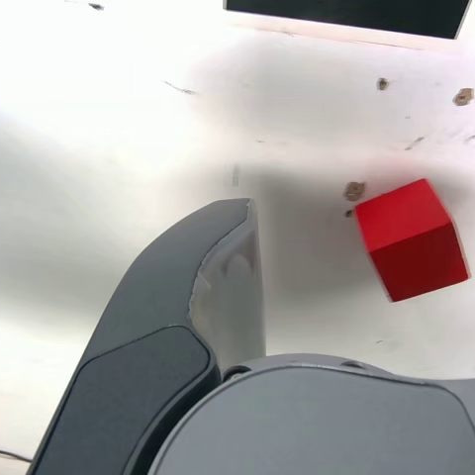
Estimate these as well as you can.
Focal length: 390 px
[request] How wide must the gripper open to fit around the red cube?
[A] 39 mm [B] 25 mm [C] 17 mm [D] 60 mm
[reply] A
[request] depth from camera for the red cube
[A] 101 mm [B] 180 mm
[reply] B
